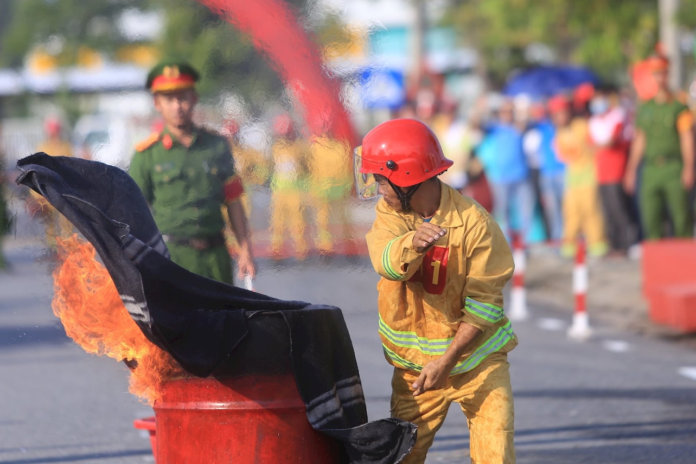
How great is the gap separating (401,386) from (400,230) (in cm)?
57

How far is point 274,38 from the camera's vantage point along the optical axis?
14.5m

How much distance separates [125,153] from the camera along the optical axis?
768 centimetres

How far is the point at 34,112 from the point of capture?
57899 millimetres

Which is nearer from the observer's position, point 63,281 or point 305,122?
point 63,281

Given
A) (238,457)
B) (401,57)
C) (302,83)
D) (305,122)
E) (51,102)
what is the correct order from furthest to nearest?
(401,57) > (51,102) > (302,83) > (305,122) > (238,457)

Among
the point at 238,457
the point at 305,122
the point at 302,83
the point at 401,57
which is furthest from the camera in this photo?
the point at 401,57

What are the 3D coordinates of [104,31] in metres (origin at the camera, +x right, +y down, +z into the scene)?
(-6.27, -5.18, 38.04)

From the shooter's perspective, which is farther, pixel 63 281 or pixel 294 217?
pixel 294 217

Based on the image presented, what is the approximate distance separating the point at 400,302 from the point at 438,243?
0.29 m

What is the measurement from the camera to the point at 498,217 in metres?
19.0

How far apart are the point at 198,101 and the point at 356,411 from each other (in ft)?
10.1

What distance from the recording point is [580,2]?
1091 inches

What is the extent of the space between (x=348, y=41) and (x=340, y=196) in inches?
113

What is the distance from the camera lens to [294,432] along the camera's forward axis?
494 cm

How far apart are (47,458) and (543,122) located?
44.8 feet

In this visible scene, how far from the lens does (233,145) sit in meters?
7.57

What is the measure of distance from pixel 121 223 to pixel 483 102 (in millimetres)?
15941

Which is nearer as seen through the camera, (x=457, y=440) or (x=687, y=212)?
(x=457, y=440)

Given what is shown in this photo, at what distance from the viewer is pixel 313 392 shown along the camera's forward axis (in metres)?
4.92

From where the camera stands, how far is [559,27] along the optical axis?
3179 centimetres

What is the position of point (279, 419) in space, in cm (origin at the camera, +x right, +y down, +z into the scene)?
(-23, 63, 493)

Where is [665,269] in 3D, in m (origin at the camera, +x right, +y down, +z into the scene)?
(2.86, 0.34, 13.17)
